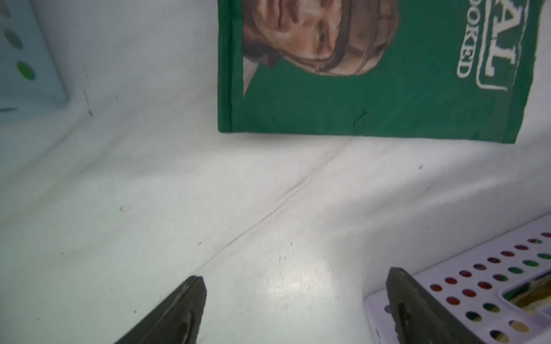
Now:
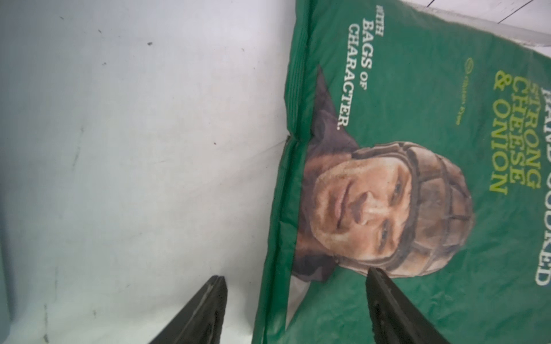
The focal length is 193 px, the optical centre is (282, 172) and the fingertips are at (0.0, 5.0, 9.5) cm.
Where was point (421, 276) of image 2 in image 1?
[356, 76]
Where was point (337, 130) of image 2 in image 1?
out of view
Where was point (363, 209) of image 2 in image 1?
[298, 9]
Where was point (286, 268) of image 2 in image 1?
[238, 50]
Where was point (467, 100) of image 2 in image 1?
out of view
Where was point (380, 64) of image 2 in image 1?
out of view
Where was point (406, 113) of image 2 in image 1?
out of view
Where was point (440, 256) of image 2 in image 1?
[372, 55]
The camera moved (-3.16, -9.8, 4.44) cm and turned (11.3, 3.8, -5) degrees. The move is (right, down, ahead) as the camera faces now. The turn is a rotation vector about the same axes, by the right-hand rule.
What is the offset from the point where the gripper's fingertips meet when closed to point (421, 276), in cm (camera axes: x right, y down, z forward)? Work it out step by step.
In image 1: (356, 76)
Lens distortion: small, but non-square pixels can throw off triangulation
Depth by eye ~ 11.2 cm
Right of the camera ~ 8.1 cm
Down from the camera ~ 5.7 cm
Offset = (right, down, depth) - fingertips = (8.1, 5.7, 11.2) - (0.0, 5.0, 9.5) = (8.1, 0.7, 1.7) cm
Would the fingertips close on that exact spot? no
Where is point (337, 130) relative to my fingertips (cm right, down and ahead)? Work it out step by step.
In image 1: out of view, so can't triangulate
Depth by eye ~ 9.8 cm
Right of the camera = (x - centre x) * depth / focal length = (337 - 282) * 9.8 / 193 = 2.8 cm
Down from the camera = (y - centre y) * depth / focal length = (130 - 172) * 9.8 / 193 = -2.1 cm
Offset = (right, down, depth) - fingertips = (2.8, -2.1, 9.8) - (0.0, 5.0, 9.5) = (2.8, -7.1, 0.3) cm
Would the fingertips close on that exact spot? no
